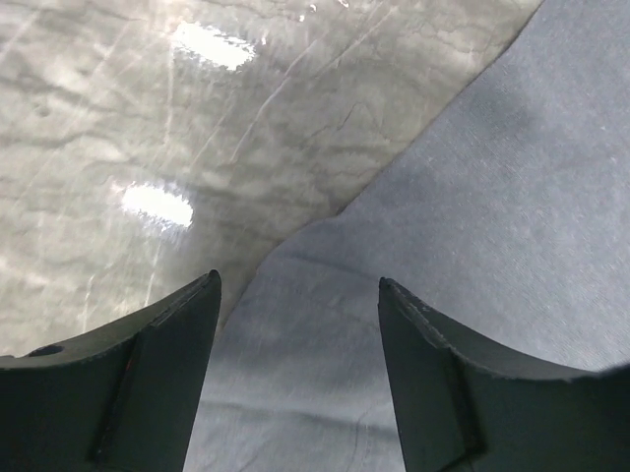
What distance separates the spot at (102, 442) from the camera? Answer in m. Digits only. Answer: 0.070
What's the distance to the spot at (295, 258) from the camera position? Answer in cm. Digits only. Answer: 15.5
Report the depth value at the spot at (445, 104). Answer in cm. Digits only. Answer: 13.7
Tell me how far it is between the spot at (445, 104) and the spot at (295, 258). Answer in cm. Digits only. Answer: 8.0
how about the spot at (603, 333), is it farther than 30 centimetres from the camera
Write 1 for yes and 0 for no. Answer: 0
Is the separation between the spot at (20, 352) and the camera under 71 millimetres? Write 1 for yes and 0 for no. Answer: 0
